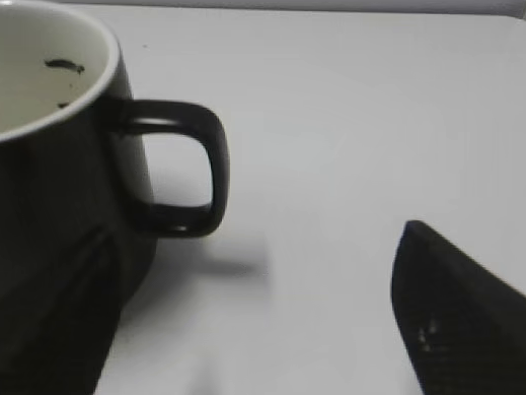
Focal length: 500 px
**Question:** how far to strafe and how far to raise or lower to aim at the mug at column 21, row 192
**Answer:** 59 mm to the left, 15 mm up.

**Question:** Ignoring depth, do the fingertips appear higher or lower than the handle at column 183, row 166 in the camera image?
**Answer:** Lower.

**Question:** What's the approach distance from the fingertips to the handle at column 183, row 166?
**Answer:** About 112 mm.

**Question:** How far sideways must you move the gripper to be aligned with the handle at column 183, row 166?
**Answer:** 34 mm to the left.

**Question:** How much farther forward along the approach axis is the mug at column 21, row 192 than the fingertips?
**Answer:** About 12 mm.

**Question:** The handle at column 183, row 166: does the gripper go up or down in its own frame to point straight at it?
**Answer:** Down.

